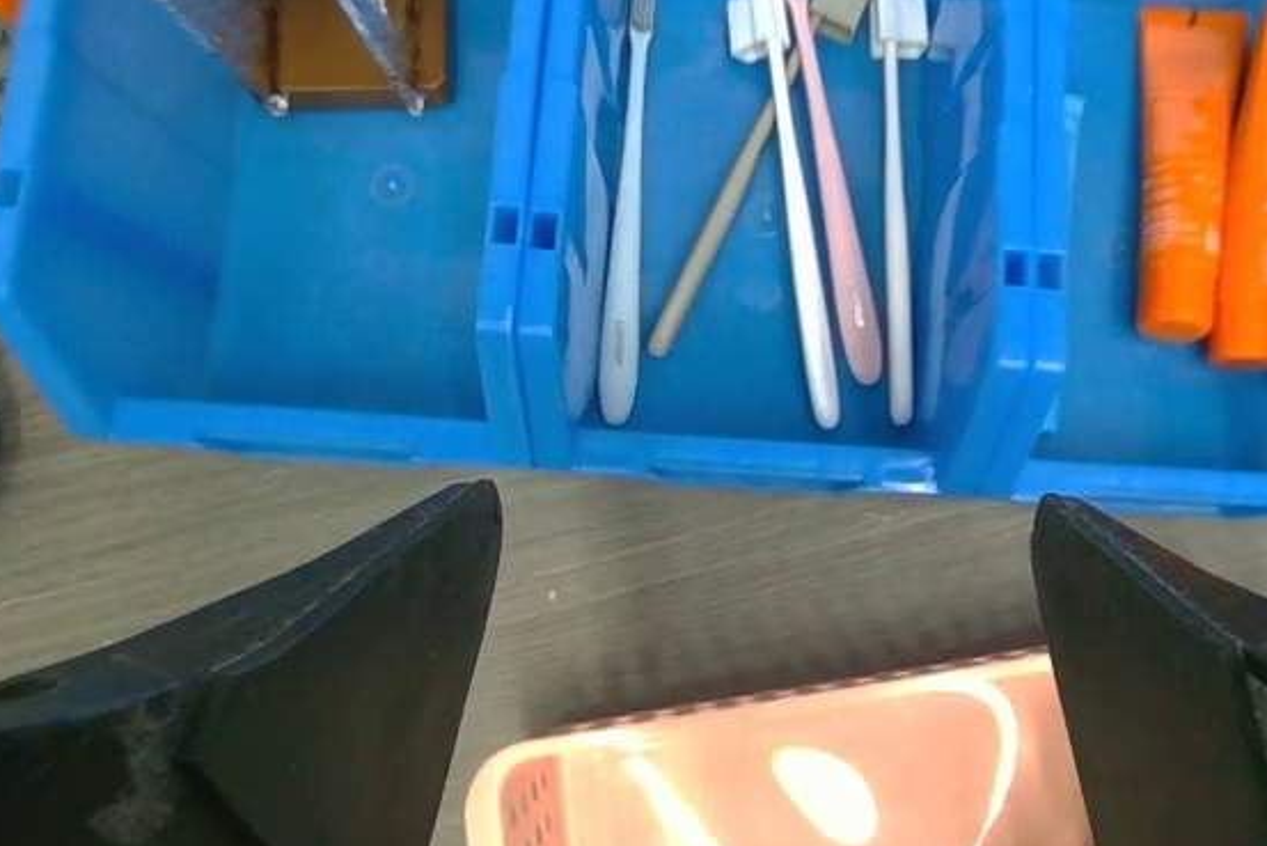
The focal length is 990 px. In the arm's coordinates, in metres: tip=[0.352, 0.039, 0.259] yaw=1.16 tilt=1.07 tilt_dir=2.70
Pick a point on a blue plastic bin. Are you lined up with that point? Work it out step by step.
Blue plastic bin: pixel (241, 280)
Spot straight below the gripper: (733, 559)
Error right in the image ≈ -0.195 m
Error up in the image ≈ 0.106 m
Image right, in the arm's axes = (cos(yaw), sin(yaw)) = (cos(1.16), sin(1.16)) = (0.399, 0.917)
Image up, in the arm's axes = (-sin(yaw), cos(yaw)) = (-0.917, 0.399)
Move = error right × image right + error up × image up = -0.195 × (0.399, 0.917) + 0.106 × (-0.917, 0.399) = (-0.175, -0.137) m
Goal = tip + move = (0.352, 0.039) + (-0.175, -0.137) = (0.177, -0.098) m
Distance to move = √((-0.175)² + (-0.137)²) = 0.222 m
Lined up (within 0.02 m)? 0.222 ≥ 0.02, so no
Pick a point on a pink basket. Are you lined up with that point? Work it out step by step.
Pink basket: pixel (741, 821)
Spot straight below the gripper: (733, 559)
Error right in the image ≈ 0.005 m
Error up in the image ≈ -0.098 m
Image right, in the arm's axes = (cos(yaw), sin(yaw)) = (cos(1.16), sin(1.16)) = (0.399, 0.917)
Image up, in the arm's axes = (-sin(yaw), cos(yaw)) = (-0.917, 0.399)
Move = error right × image right + error up × image up = 0.005 × (0.399, 0.917) + (-0.098) × (-0.917, 0.399) = (0.092, -0.035) m
Goal = tip + move = (0.352, 0.039) + (0.092, -0.035) = (0.444, 0.004) m
Distance to move = √(0.092² + (-0.035)²) = 0.098 m
Lined up (within 0.02 m)? 0.098 ≥ 0.02, so no
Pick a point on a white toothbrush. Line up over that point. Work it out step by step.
White toothbrush: pixel (754, 8)
Spot straight below the gripper: (733, 559)
Error right in the image ≈ 0.005 m
Error up in the image ≈ 0.219 m
Image right, in the arm's axes = (cos(yaw), sin(yaw)) = (cos(1.16), sin(1.16)) = (0.399, 0.917)
Image up, in the arm's axes = (-sin(yaw), cos(yaw)) = (-0.917, 0.399)
Move = error right × image right + error up × image up = 0.005 × (0.399, 0.917) + 0.219 × (-0.917, 0.399) = (-0.199, 0.092) m
Goal = tip + move = (0.352, 0.039) + (-0.199, 0.092) = (0.153, 0.131) m
Distance to move = √((-0.199)² + 0.092²) = 0.219 m
Already lined up (within 0.02 m)? 0.219 ≥ 0.02, so no
